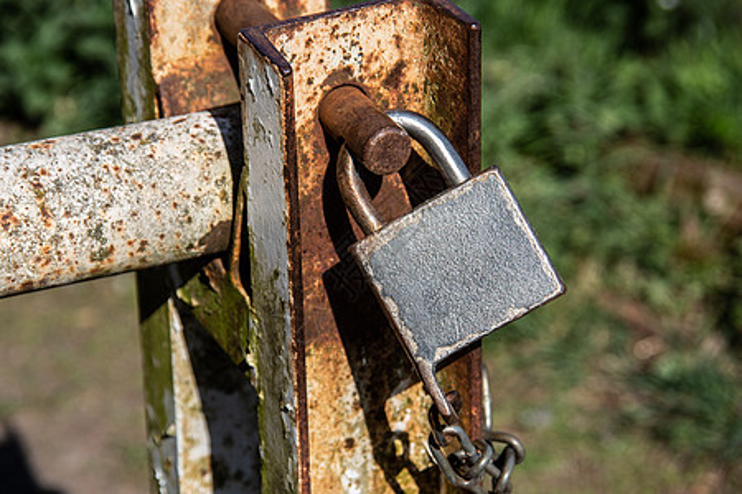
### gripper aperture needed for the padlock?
About 2.0 in.

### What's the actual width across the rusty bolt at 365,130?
About 0.6 in.

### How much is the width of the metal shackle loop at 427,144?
About 1.4 in.

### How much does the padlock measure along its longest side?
About 3.6 in.

